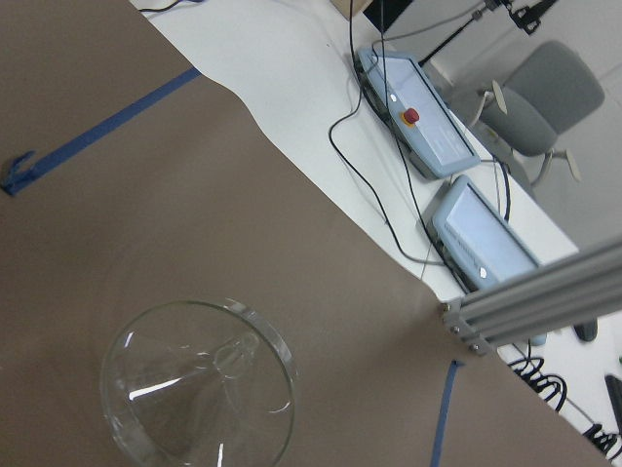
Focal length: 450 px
> Okay, the spot at 532,416 versus the spot at 530,88: which one's closer to the camera?
the spot at 532,416
> Okay, the spot at 229,302 versus the spot at 311,137: which one's closer to the camera?
the spot at 229,302
> Okay, the spot at 140,158 versus the spot at 157,377: which one's closer to the camera?
the spot at 157,377
> What's the camera depth reading for the spot at 392,291?
46.9 centimeters
